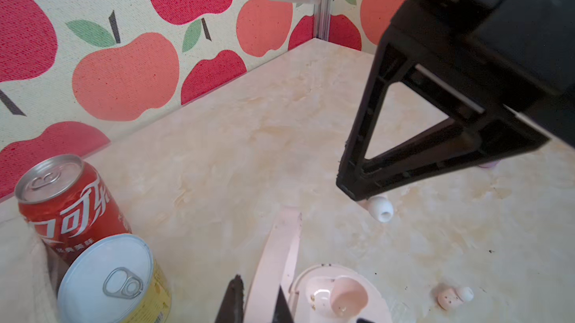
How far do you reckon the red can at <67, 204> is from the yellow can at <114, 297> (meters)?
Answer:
~0.081 m.
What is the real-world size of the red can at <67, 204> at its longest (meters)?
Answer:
~0.084 m.
